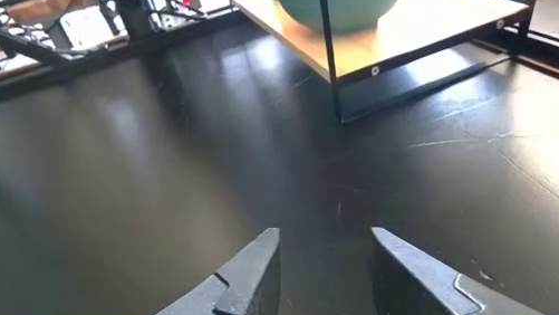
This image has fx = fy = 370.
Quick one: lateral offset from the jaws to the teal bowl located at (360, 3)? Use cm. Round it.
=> 4 right
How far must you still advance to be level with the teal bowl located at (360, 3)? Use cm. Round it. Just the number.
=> 27
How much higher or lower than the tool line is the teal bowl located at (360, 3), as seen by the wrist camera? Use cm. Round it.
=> 10 up
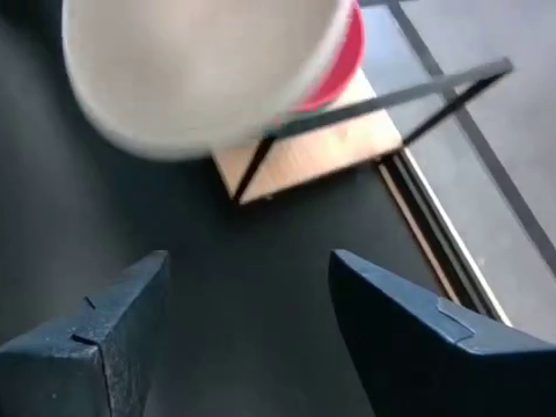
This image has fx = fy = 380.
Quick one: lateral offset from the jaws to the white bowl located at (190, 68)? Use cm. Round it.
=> 3 left
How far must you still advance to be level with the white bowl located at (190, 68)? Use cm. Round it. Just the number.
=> 14
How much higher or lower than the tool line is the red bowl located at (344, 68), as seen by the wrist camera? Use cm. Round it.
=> 5 up
